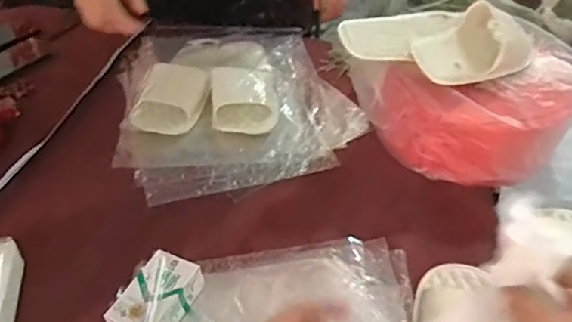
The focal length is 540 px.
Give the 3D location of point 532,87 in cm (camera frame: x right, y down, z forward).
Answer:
(33.2, -9.7, 76.0)

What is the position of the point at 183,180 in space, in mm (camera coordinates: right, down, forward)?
(-149, 30, 769)

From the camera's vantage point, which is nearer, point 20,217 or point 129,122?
point 20,217

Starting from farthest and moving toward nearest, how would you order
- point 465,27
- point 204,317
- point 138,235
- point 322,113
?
point 322,113 > point 465,27 > point 138,235 > point 204,317

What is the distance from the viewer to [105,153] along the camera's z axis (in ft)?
2.637

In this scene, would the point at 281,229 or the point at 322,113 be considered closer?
the point at 281,229

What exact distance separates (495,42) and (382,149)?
0.225m

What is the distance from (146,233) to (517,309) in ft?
1.466

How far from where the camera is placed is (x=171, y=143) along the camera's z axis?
84.0cm

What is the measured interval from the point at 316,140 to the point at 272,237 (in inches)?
8.18

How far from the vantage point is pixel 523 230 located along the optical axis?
42.6 cm

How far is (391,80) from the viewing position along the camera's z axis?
761mm

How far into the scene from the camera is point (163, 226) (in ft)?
2.288

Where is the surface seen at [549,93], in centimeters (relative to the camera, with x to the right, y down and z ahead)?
(35.3, -8.8, 75.5)

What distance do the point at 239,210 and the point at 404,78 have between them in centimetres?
28.8

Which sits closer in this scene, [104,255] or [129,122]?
[104,255]

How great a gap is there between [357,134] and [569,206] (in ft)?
1.061

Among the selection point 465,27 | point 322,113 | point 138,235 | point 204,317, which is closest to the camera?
point 204,317

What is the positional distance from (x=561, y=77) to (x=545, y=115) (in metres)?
0.067

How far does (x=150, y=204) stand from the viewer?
0.730m

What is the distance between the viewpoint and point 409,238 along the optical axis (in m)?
0.717

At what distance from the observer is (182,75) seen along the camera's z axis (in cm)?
88.9

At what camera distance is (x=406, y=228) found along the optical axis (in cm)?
72.6
